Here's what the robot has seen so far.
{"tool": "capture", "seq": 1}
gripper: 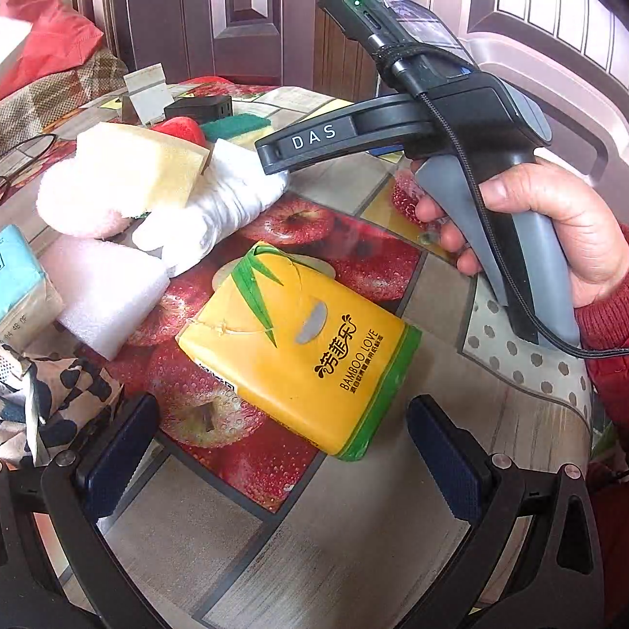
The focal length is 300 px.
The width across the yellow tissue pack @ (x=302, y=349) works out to 71 mm.
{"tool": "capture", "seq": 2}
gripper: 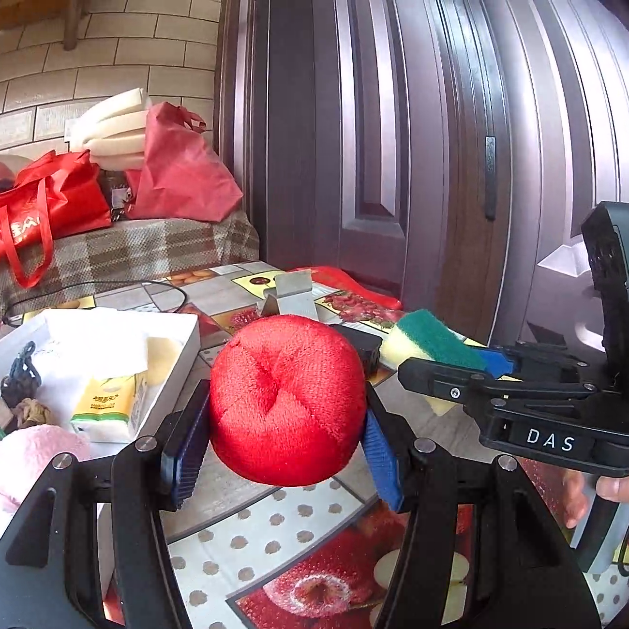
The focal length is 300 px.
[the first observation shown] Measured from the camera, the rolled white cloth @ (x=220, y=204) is 145 mm away.
